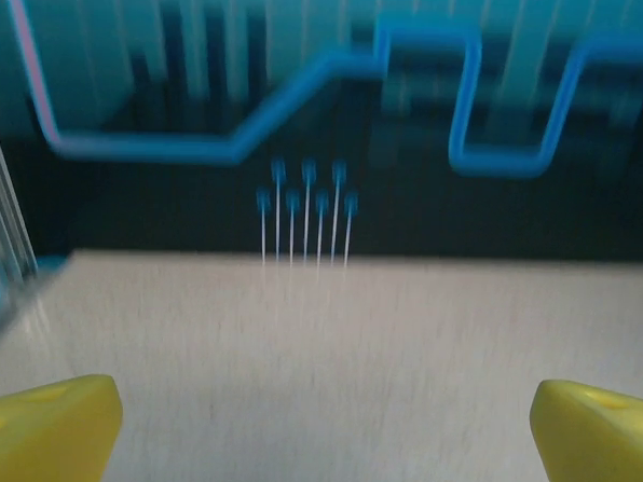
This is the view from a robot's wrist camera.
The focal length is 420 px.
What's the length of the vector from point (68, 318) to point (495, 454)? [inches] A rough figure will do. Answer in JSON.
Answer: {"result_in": 17}
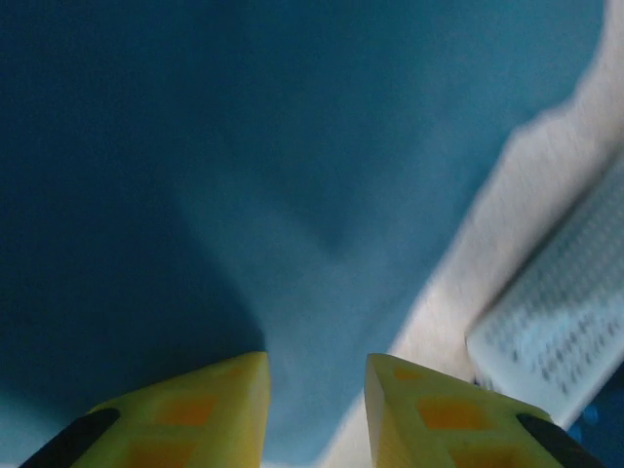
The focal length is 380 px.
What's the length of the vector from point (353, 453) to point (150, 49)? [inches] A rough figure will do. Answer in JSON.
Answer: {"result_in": 14}
